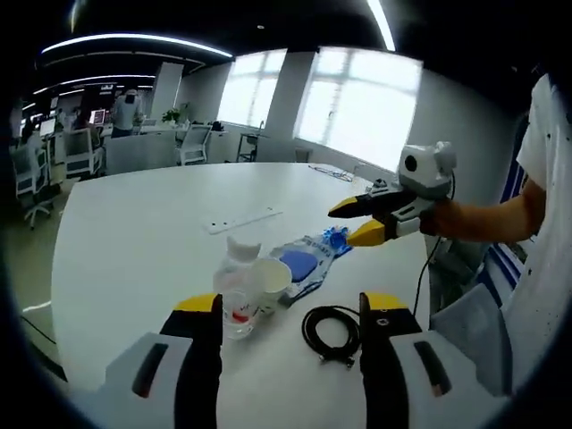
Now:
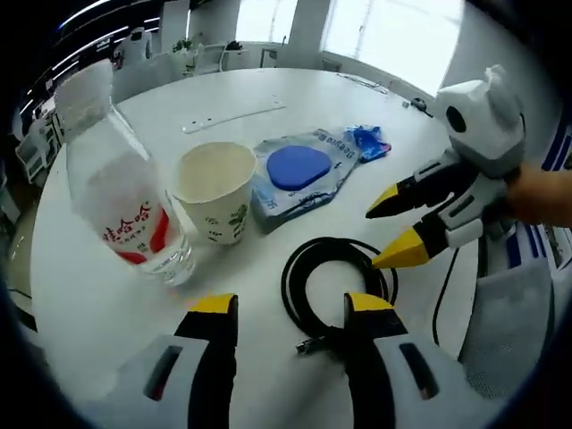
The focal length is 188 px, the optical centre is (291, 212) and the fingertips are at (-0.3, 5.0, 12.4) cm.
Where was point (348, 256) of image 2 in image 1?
[337, 315]
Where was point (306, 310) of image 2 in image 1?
[318, 341]
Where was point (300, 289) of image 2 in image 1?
[312, 330]
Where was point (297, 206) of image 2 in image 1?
[302, 291]
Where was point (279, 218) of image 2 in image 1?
[294, 298]
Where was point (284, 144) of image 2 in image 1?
[287, 250]
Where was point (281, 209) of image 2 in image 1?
[295, 293]
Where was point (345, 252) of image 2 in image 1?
[335, 313]
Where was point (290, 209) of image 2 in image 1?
[299, 293]
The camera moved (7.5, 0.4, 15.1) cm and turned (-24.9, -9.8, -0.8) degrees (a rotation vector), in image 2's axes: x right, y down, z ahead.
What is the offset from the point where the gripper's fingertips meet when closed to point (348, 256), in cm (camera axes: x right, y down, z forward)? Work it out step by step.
Same point in image 1: (337, 315)
Lens distortion: too large to triangulate
Depth by eye ≈ 18.6 cm
Right of the camera ≈ 5.9 cm
Down from the camera ≈ 4.5 cm
From the fingertips = (right, down, depth) - fingertips = (5.9, 4.5, 18.6) - (-0.3, 5.0, 12.4) = (6.2, -0.5, 6.2) cm
If I closed now, would that point be between the fingertips? no
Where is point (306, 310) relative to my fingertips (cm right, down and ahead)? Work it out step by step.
Same point in image 1: (318, 341)
Lens distortion: too large to triangulate
Depth by eye ≈ 14.2 cm
Right of the camera ≈ 1.2 cm
Down from the camera ≈ 8.2 cm
From the fingertips = (right, down, depth) - fingertips = (1.2, 8.2, 14.2) - (-0.3, 5.0, 12.4) = (1.5, 3.2, 1.8) cm
If I closed now, would that point be between the fingertips? no
